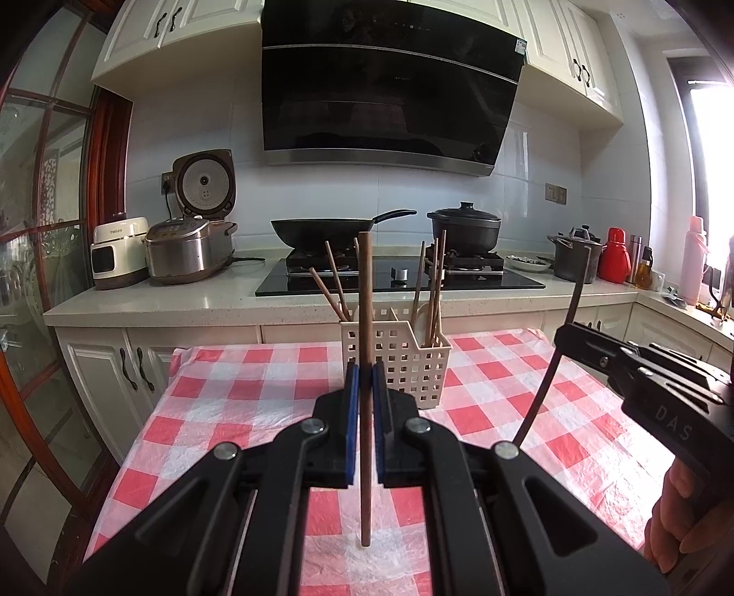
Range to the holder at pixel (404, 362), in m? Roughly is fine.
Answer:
0.37m.
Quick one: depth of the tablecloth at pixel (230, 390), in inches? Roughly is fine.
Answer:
17in.
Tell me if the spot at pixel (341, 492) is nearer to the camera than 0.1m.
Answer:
No.
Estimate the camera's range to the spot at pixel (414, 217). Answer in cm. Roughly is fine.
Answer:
116cm.
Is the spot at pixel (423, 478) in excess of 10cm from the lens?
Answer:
No.
